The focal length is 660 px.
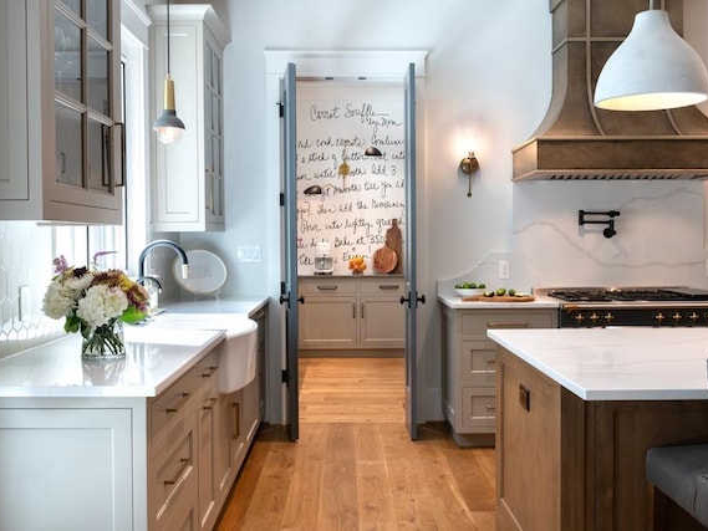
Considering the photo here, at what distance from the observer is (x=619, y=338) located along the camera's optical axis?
2.39m

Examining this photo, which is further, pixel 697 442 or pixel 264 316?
pixel 264 316

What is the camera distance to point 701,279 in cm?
437

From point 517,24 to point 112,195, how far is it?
3.09 metres

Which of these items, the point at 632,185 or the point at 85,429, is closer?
the point at 85,429

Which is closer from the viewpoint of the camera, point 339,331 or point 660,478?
point 660,478

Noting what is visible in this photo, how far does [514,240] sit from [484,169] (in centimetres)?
50

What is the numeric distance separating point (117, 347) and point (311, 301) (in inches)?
172

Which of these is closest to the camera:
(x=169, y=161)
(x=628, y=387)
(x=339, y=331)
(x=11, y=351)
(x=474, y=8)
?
(x=628, y=387)

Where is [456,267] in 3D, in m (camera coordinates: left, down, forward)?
(-0.66, 0.02, 4.34)

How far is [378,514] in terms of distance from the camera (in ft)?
9.55

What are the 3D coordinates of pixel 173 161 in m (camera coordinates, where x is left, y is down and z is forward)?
(0.99, -0.57, 3.61)

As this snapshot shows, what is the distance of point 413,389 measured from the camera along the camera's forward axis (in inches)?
155

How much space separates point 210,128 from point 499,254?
197cm

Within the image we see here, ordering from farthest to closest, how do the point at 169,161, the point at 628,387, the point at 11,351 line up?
the point at 169,161
the point at 11,351
the point at 628,387

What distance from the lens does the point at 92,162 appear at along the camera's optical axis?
1992mm

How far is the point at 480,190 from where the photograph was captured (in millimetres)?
4314

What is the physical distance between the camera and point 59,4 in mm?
1750

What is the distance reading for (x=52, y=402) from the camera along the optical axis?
65.5 inches

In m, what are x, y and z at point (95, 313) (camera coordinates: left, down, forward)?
(0.73, 0.14, 1.86)

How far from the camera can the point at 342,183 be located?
683 cm

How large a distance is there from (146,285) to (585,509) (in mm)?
2163

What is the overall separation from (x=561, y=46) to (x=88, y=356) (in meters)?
3.33
